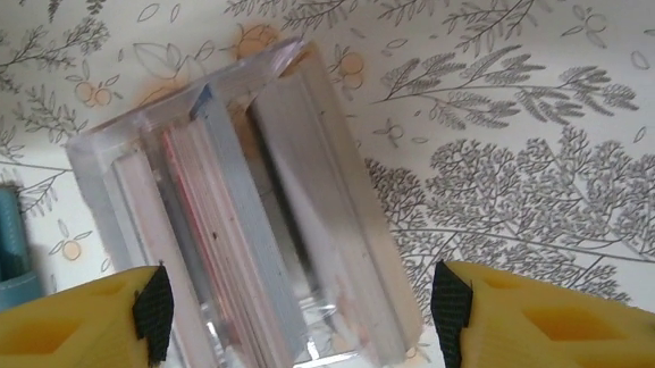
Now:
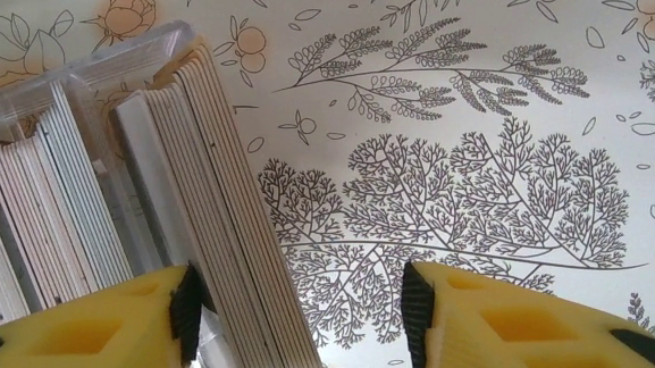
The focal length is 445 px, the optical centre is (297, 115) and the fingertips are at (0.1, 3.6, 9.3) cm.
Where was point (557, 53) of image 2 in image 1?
[608, 73]
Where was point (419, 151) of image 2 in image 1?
[490, 154]
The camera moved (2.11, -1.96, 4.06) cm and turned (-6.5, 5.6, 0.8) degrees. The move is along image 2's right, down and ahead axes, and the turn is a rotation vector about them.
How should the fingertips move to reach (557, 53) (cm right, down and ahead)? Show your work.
Same point in image 1: (608, 73)
Lens distortion: small
Corrected for the turn = (608, 73) rotated by (6.5, -5.6, -0.8) degrees = (551, 21)
Parallax in y = 21 - 53 = -32 px
Pixels from centre = 21 - 115 = -94 px
Depth = (focal length · move down - pixels from centre · move ahead) / parallax = (445 · (-1.96) - (-94) · 4.06) / (-32) = (-872.2 - (-381.64)) / (-32) = -490.56 / (-32) = 15.3 cm
Right of the camera ≈ 9.1 cm
Down from the camera ≈ -2.1 cm
Offset = (right, down, depth) - fingertips = (9.1, -2.1, 15.3) - (0.1, 3.6, 9.3) = (9.0, -5.7, 6.0) cm
Would closing now pinch that exact spot? no
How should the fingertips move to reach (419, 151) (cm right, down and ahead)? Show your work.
Same point in image 1: (490, 154)
Lens distortion: small
Corrected for the turn = (490, 154) rotated by (6.5, -5.6, -0.8) degrees = (440, 101)
Parallax in y = 101 - 151 = -50 px
Pixels from centre = 101 - 115 = -14 px
Depth = (focal length · move down - pixels from centre · move ahead) / parallax = (445 · (-1.96) - (-14) · 4.06) / (-50) = (-872.2 - (-56.84)) / (-50) = -815.36 / (-50) = 16.3 cm
Right of the camera = (x - centre x) · depth / focal length = (419 - 297) · 16.3 / 445 = 4.5 cm
Down from the camera = (y - centre y) · depth / focal length = (151 - 115) · 16.3 / 445 = 1.3 cm
Offset = (right, down, depth) - fingertips = (4.5, 1.3, 16.3) - (0.1, 3.6, 9.3) = (4.4, -2.3, 7.0) cm
Would closing now pinch that exact spot? no
